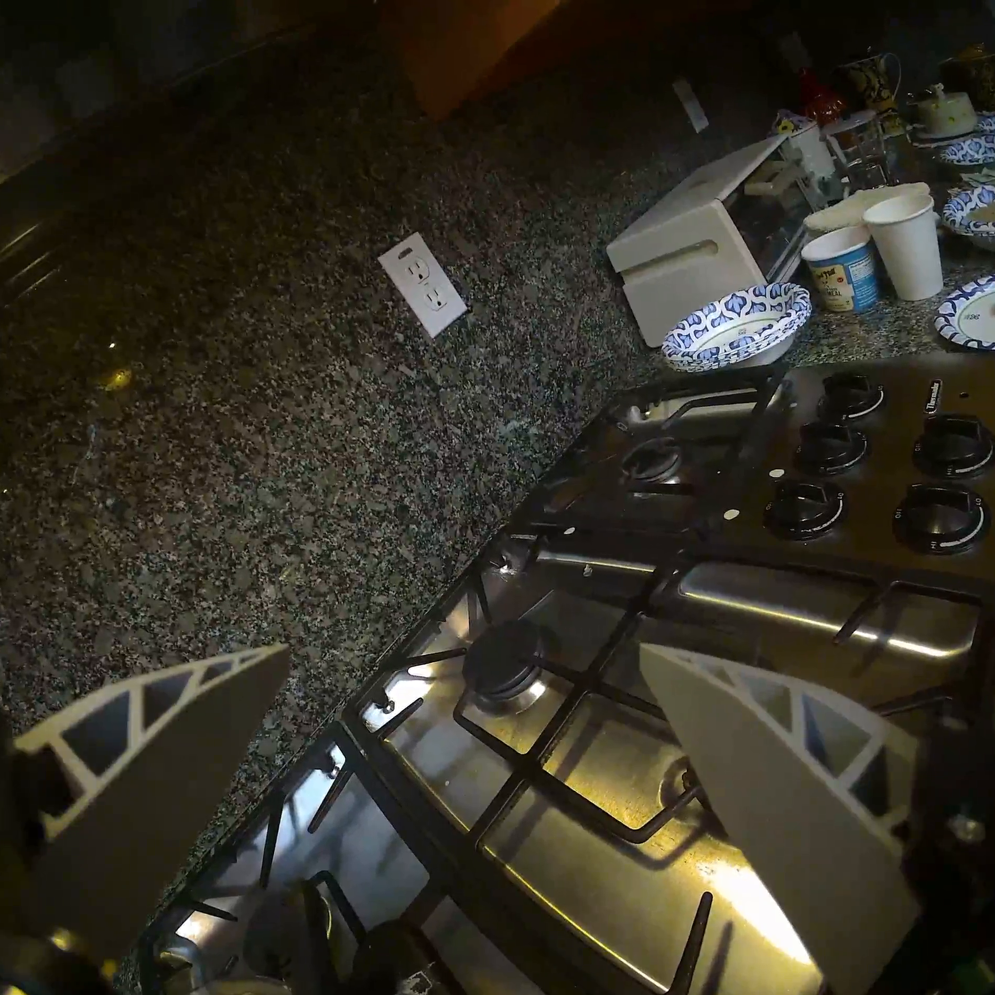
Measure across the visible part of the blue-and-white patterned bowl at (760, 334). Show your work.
Actual size: about 17.4 cm
Edges: (665, 339), (808, 317)
Apparent size = sqrt((808 - 665)^2 + (339 - 317)^2) = 145 px
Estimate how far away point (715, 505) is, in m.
0.452
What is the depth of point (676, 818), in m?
0.294
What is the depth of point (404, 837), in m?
0.363
